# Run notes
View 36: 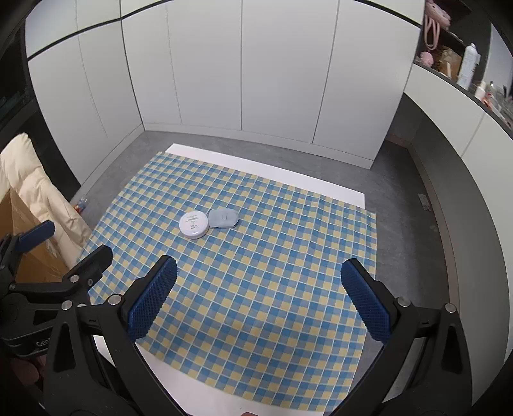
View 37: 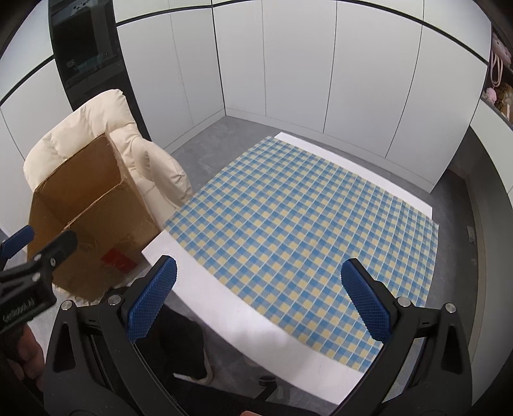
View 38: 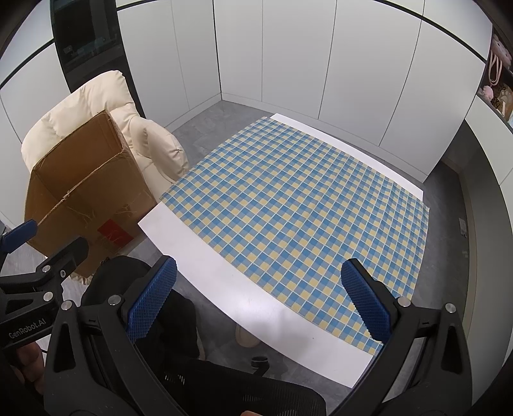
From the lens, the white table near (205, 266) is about 0.33 metres away.
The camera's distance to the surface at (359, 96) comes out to 0.96 metres.
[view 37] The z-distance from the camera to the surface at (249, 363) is 0.54 metres.
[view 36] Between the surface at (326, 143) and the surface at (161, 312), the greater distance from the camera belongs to the surface at (326, 143).
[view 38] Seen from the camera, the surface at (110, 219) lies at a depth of 0.32 metres.
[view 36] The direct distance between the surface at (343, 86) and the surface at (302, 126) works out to 0.36 metres.
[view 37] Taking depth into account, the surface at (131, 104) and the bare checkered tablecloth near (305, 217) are 1.15 metres apart.
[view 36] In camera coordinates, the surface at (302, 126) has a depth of 1.11 metres.
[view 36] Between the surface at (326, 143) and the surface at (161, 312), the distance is 1.21 metres.
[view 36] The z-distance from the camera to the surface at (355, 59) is 0.70 metres.
